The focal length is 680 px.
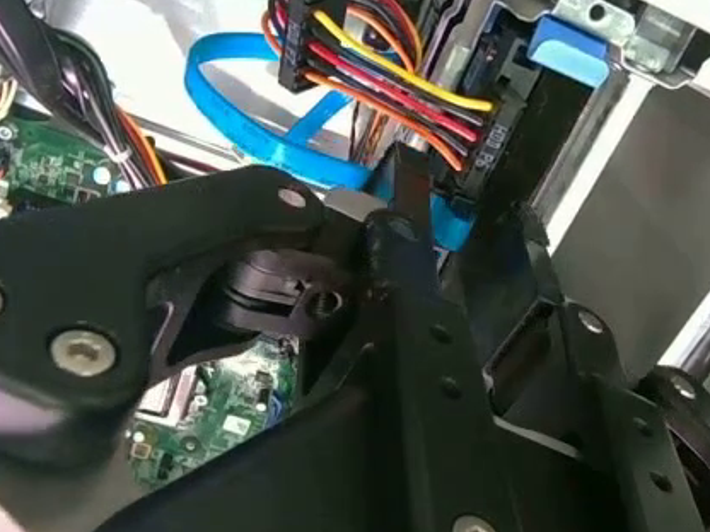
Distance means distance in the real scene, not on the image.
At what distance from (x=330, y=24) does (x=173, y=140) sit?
7.37 inches

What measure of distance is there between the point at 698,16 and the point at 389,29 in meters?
0.083

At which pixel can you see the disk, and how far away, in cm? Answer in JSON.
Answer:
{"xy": [517, 118], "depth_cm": 14.3}

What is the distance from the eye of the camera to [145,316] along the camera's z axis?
0.079 m

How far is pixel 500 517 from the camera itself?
0.069 m

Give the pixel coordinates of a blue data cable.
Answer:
(217, 116)

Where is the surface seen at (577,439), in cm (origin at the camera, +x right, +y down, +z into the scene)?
(3.2, 2.5, 9.7)

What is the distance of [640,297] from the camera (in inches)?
8.62

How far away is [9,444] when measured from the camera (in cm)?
6.9

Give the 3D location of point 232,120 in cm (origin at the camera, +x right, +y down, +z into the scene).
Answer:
(-2.8, -3.4, 16.1)

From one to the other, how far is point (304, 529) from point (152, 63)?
0.273 m

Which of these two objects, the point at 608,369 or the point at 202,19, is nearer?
the point at 608,369

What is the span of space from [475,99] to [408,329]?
7.2cm

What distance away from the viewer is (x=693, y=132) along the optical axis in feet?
0.710

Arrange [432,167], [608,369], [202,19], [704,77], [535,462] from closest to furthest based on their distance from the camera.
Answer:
[535,462] → [608,369] → [704,77] → [432,167] → [202,19]

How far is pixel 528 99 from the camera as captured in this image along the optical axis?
0.149m

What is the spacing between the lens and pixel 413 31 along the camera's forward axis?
0.186m

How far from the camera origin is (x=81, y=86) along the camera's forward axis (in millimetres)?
226

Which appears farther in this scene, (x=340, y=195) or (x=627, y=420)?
(x=340, y=195)

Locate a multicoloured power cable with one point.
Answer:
(400, 79)
